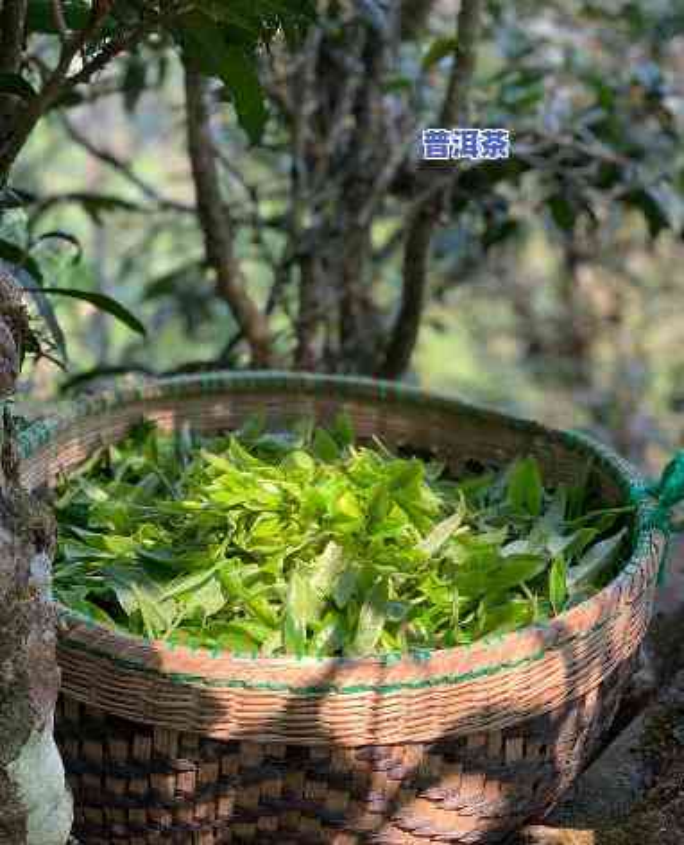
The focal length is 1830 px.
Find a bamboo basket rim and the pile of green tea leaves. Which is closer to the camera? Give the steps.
Bamboo basket rim: at (418, 661), depth ≈ 102.1 cm
Pile of green tea leaves: at (323, 541), depth ≈ 118.3 cm
Depths: 102.1 < 118.3
Closer: bamboo basket rim
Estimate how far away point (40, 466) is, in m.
1.29
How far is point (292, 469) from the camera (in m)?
1.27
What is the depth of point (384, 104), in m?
1.72
